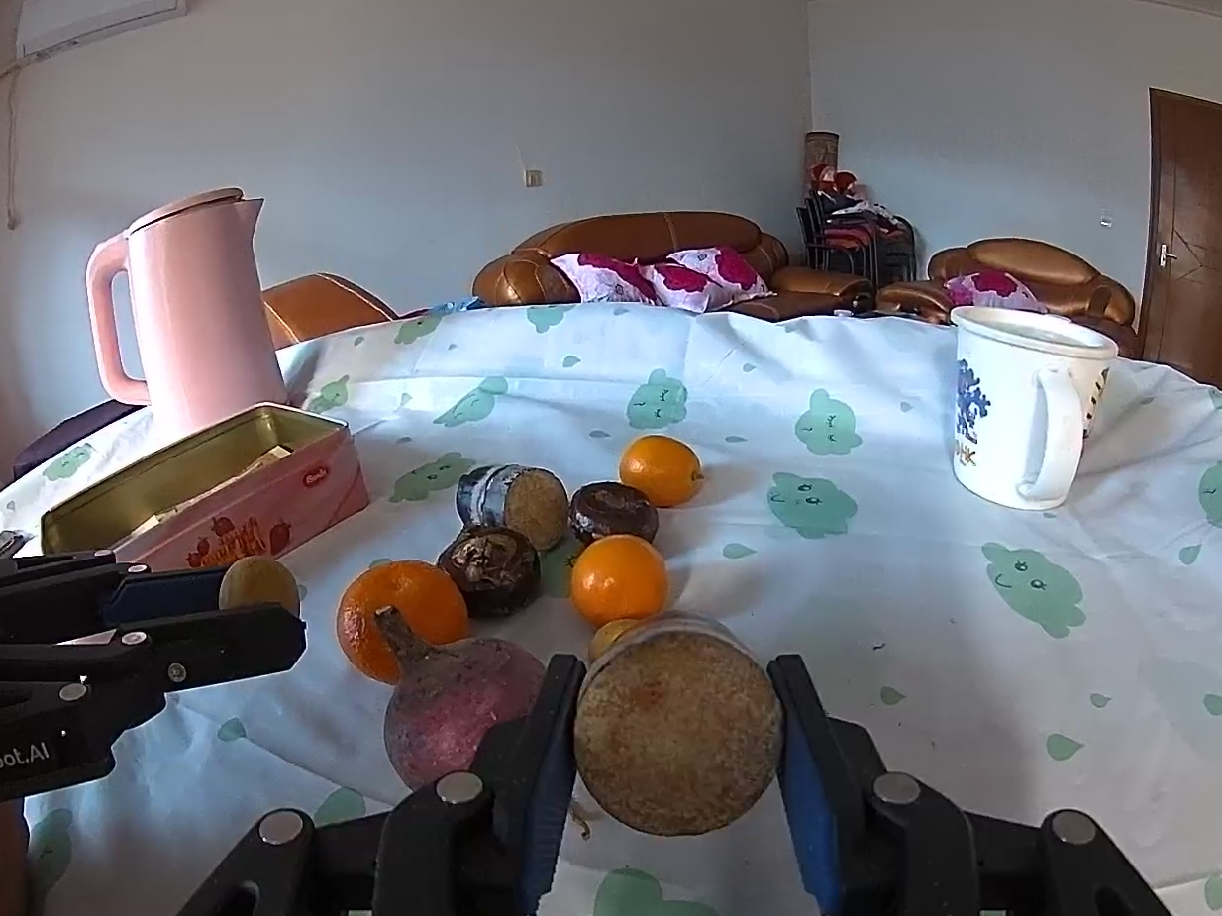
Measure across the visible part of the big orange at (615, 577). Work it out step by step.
True size ≈ 3.4 cm
Endpoints: (571, 586), (665, 569)
Apparent size = √((665 - 571)² + (586 - 569)²) = 96 px
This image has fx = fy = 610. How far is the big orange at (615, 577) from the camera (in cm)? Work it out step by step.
Distance = focal length · true size / apparent size = 610 · 3.4 / 96 = 21.6 cm
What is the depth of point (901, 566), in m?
0.249
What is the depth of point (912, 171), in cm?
359.5
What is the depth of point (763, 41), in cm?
332.8
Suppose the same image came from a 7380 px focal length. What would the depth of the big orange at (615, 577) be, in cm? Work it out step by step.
Distance = focal length · true size / apparent size = 7380 · 3.4 / 96 = 261.4 cm
